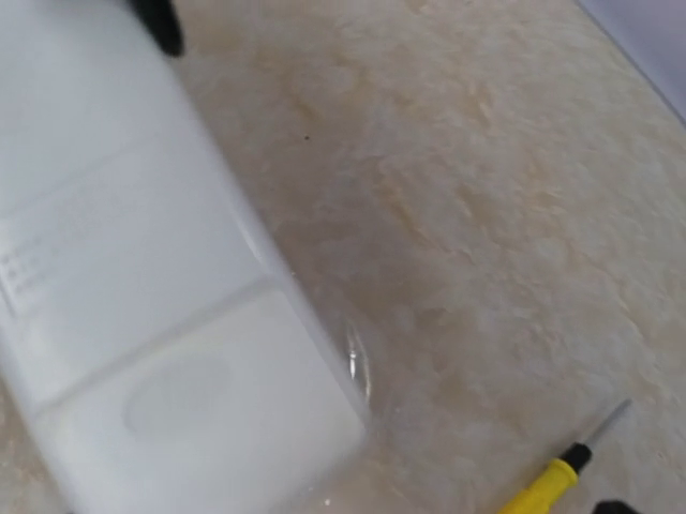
Operator: Tell me the distance from the camera to the spot at pixel x=122, y=420. Measure in cm. Roughly is fine. Format: JSON
Robot: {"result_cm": 8}
Operator: Report the depth value at the spot at pixel x=185, y=75. Measure in cm. Roughly is fine. Format: JSON
Robot: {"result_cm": 35}
Operator: What is the direct line distance between the spot at pixel x=670, y=276 and the spot at pixel x=471, y=362? Measure in cm. Roughly is fine. Format: JSON
Robot: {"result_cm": 19}
